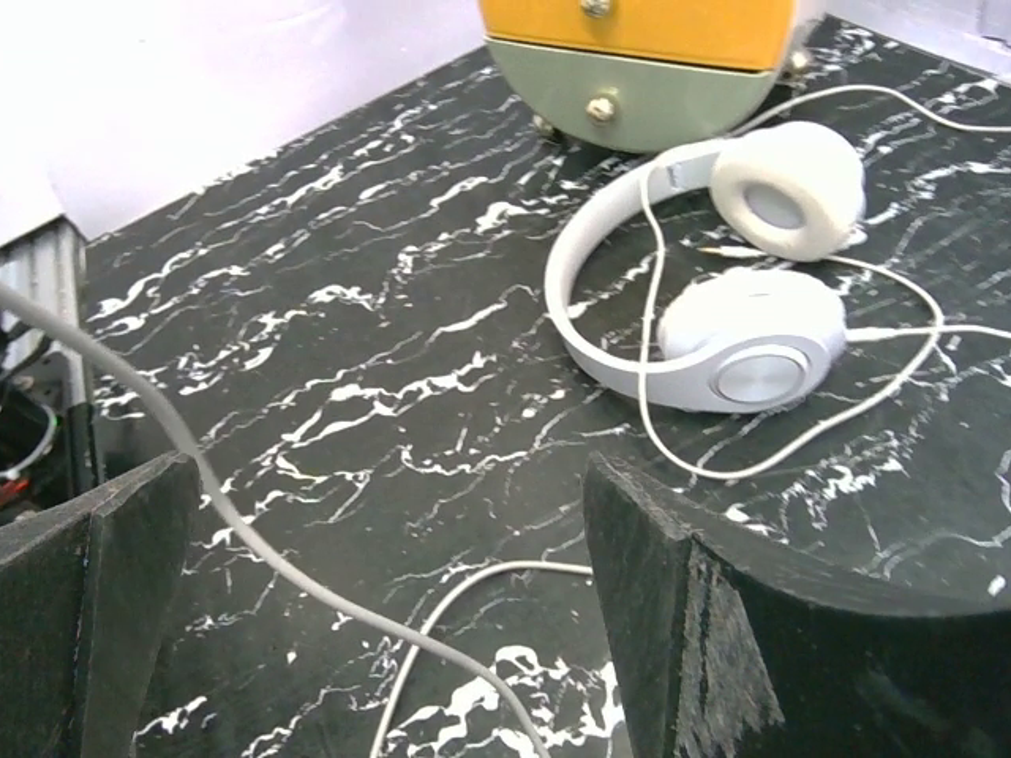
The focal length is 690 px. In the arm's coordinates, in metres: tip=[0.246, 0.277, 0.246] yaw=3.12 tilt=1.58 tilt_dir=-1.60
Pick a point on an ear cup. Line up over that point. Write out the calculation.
Ear cup: pixel (790, 198)
Where the gripper would land: (535, 731)
Gap right in the image ≈ 0.192 m
Gap up in the image ≈ 0.261 m
Image right, in the arm's axes = (cos(yaw), sin(yaw)) = (cos(3.12), sin(3.12)) = (-1.000, 0.022)
Image up, in the arm's axes = (-sin(yaw), cos(yaw)) = (-0.022, -1.000)
Move = gap right * image right + gap up * image up = 0.192 * (-1.000, 0.022) + 0.261 * (-0.022, -1.000) = (-0.198, -0.257) m
Target = tip + move = (0.246, 0.277) + (-0.198, -0.257) = (0.048, 0.020) m
Distance to move = sqrt((-0.198)^2 + (-0.257)^2) = 0.324 m
Lined up already (within 0.02 m)? 0.324 >= 0.02, so no
